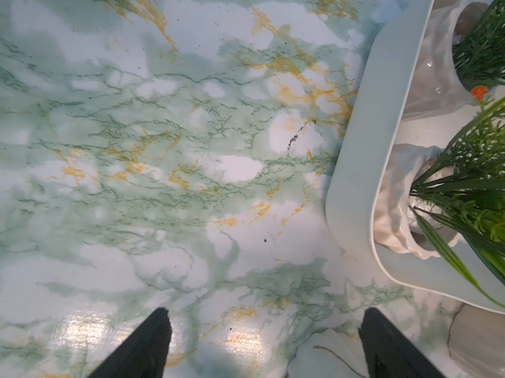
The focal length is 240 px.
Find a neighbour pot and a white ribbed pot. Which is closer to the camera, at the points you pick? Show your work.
Neighbour pot: pixel (496, 345), depth ≈ 29.8 cm
White ribbed pot: pixel (411, 158), depth ≈ 18.4 cm
Compare the depths: 18.4 < 29.8
Answer: white ribbed pot
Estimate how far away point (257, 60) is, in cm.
22.1
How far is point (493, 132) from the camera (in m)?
0.146
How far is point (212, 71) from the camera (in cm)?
20.7
